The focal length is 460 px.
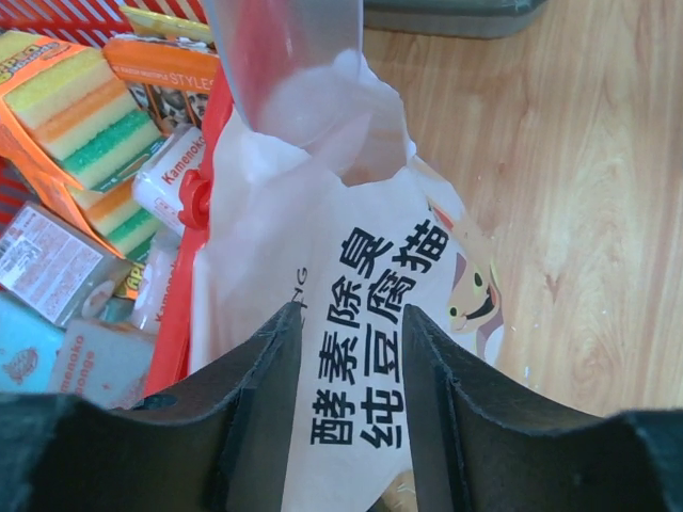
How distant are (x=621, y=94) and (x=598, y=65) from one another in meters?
0.03

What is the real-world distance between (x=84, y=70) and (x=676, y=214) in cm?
45.7

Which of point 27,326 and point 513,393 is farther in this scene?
point 27,326

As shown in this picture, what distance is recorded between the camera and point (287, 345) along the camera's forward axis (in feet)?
0.39

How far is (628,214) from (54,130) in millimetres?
432

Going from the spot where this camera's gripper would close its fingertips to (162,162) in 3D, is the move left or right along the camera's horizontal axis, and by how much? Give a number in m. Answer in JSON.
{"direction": "left", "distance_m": 0.121}

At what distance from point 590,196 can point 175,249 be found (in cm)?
33.8

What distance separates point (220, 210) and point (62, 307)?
0.836ft

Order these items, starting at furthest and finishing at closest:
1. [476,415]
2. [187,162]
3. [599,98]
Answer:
[599,98]
[187,162]
[476,415]

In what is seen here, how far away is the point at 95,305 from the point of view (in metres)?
0.37

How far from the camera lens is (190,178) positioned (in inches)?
7.76

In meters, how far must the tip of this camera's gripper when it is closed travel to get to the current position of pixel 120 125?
0.27

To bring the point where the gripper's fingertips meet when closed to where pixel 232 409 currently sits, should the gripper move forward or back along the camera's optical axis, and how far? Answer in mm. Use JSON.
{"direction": "back", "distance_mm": 75}

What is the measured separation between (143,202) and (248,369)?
24.6 cm

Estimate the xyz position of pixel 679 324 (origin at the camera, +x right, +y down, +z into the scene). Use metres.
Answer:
(0.264, 0.054, 0.348)

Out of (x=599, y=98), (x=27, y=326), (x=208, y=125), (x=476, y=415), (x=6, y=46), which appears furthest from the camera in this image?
(x=599, y=98)

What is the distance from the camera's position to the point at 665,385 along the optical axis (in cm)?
34.3

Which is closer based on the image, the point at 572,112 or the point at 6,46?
the point at 6,46

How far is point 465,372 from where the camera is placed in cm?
9.5

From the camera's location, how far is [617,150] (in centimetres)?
38.3

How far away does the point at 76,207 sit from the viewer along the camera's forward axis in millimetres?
345

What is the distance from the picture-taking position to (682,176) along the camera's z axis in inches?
14.41

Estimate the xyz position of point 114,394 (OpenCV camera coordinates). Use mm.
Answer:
(-154, 94, 314)

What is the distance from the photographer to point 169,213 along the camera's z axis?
0.31m

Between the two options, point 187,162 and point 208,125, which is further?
point 187,162

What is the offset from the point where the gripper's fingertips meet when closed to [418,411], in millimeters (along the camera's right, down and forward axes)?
(15, 18, -40)

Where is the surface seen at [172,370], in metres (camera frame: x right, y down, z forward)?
(-0.070, 0.048, 0.193)
